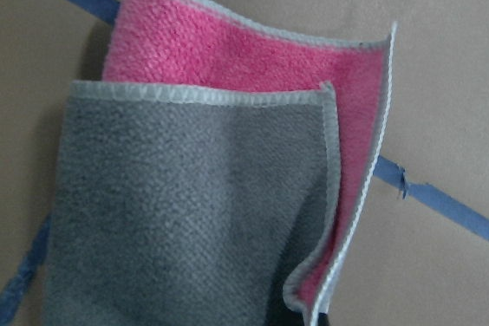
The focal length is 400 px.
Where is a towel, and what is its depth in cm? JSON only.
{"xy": [197, 192], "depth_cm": 14.6}
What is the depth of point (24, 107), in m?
0.158
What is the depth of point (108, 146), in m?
0.141
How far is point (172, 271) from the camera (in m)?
0.138
